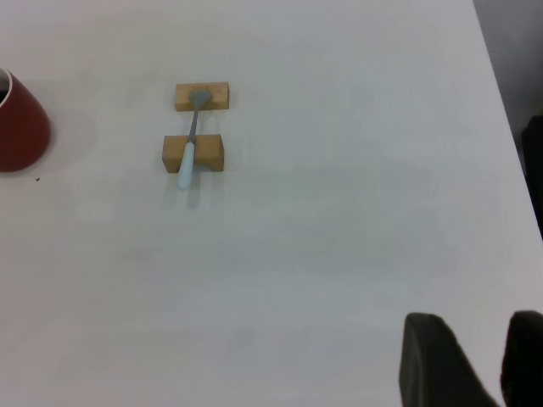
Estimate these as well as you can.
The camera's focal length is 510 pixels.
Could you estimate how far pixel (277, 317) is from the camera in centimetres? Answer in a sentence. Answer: I'd say 47.7 centimetres.
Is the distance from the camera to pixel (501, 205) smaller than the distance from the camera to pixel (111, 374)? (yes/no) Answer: No
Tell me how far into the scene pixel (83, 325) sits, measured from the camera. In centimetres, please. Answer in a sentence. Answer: Its depth is about 48.0 centimetres.
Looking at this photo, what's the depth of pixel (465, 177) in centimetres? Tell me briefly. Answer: 54.3 centimetres or so.
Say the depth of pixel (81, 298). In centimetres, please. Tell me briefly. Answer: Approximately 49.2 centimetres.
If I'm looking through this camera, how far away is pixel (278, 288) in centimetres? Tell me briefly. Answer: Approximately 49.0 centimetres.
